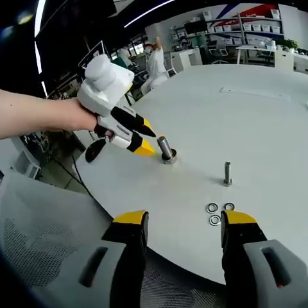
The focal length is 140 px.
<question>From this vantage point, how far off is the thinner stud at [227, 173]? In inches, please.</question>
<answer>I'd estimate 7.7 in.</answer>
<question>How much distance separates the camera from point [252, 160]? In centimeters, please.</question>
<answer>I'd estimate 22.5 cm.</answer>
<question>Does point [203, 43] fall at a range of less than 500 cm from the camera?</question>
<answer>Yep</answer>
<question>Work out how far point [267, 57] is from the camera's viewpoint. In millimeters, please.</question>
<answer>It's about 2054 mm away.</answer>
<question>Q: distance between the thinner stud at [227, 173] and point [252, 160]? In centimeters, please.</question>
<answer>I get 8.8 cm.</answer>
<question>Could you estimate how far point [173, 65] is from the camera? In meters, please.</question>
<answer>I'd estimate 3.236 m.</answer>
